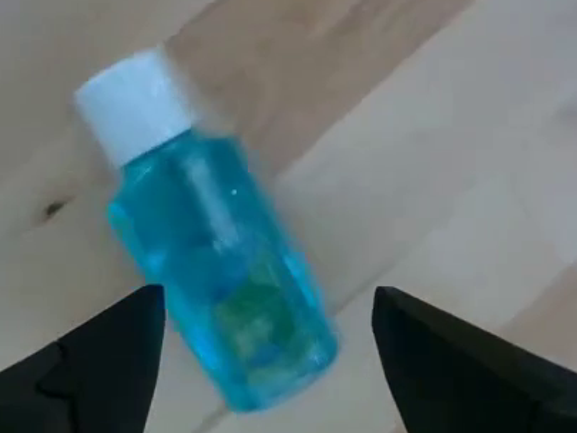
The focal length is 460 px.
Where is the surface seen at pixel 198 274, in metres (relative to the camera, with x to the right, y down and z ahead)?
(-0.021, 0.013, 0.106)

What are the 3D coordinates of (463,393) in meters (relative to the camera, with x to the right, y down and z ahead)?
(0.027, 0.028, 0.076)

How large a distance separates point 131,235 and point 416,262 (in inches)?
3.35

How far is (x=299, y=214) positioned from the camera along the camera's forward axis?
0.434 ft

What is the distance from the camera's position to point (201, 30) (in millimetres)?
118

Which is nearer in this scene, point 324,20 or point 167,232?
point 167,232

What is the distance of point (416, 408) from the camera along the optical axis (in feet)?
0.29

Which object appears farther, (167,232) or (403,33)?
(403,33)

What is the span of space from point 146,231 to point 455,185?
9.3cm

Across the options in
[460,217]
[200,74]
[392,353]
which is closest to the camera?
[392,353]

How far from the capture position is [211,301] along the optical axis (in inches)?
4.24

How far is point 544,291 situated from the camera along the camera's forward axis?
0.16m

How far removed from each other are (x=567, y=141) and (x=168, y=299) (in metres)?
0.13

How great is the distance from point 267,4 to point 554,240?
0.377 ft

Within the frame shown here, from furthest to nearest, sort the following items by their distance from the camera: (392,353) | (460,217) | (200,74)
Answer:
(460,217) → (200,74) → (392,353)

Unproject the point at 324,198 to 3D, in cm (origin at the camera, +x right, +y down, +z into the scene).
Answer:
(1.0, -0.5, 13.4)

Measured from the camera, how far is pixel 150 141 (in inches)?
3.92

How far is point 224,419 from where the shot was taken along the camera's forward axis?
13.3cm

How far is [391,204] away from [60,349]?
100 mm

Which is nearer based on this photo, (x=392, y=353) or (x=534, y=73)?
(x=392, y=353)

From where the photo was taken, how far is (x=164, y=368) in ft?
0.41

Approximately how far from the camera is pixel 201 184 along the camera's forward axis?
10.3 cm

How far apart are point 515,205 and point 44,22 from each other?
0.470ft
